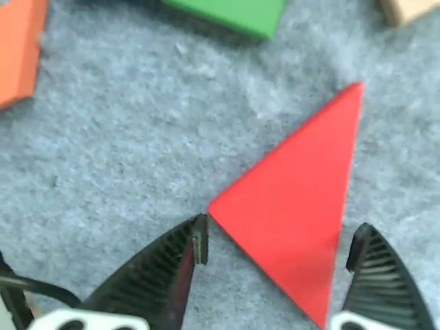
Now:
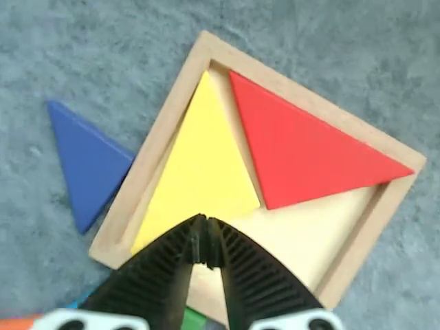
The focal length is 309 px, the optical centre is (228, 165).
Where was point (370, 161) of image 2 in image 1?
out of view
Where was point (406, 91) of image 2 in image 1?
out of view
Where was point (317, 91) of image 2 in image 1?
out of view
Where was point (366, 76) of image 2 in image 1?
out of view
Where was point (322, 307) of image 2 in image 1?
on the gripper
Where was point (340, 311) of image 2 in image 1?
out of view
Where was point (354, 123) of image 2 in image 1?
out of view
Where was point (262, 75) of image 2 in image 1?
out of view
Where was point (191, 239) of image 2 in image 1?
on the gripper
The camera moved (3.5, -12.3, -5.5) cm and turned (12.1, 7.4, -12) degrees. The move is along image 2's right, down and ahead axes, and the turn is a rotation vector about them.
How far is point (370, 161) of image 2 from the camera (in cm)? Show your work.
Same point in image 1: out of view, so can't triangulate
Depth ≈ 14.2 cm
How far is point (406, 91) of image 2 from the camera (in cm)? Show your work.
Same point in image 1: out of view, so can't triangulate
Depth ≈ 14.9 cm
